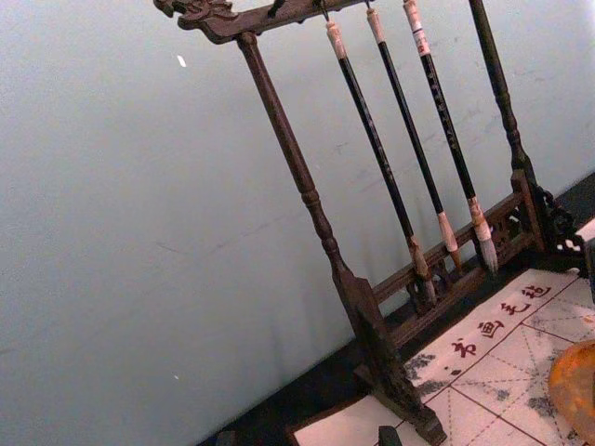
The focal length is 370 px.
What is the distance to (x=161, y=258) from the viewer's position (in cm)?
34.2

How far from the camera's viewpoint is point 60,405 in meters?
0.33

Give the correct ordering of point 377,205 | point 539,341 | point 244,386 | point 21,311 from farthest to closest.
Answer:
point 377,205 > point 244,386 > point 21,311 > point 539,341

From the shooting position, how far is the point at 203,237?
0.35 meters

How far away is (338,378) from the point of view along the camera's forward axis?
318 mm

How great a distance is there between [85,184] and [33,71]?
0.10 m

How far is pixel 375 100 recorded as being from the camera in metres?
0.40

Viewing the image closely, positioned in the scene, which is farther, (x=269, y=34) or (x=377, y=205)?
(x=377, y=205)

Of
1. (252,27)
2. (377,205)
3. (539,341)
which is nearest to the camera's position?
(252,27)

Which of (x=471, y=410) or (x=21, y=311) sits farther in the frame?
(x=21, y=311)

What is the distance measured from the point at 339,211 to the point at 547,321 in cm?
20.8

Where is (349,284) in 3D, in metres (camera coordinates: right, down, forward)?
(0.031, 0.042, 0.228)

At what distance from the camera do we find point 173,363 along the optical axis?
35.6cm

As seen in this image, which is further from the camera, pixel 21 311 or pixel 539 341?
pixel 21 311

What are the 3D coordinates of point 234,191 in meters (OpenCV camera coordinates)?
(-0.063, -0.025, 0.357)

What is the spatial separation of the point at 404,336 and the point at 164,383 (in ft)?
0.78

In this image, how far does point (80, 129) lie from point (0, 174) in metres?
0.07

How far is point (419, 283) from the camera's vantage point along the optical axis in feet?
0.92

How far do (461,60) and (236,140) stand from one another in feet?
0.95

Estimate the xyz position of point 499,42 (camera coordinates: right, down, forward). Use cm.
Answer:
(25.0, -21.8, 45.2)

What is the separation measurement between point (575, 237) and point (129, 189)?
396 mm

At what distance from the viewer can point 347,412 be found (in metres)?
0.28

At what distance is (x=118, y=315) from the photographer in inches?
13.22
